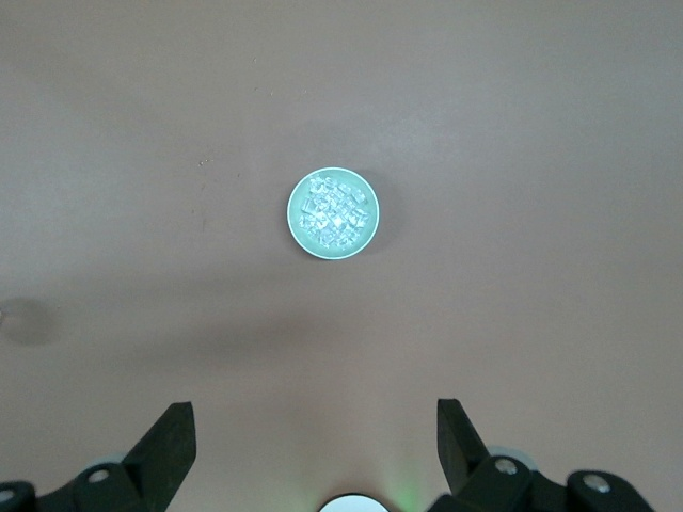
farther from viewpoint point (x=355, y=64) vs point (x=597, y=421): point (x=597, y=421)
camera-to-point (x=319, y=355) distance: 68.9 centimeters
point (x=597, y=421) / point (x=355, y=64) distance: 72.2 centimeters
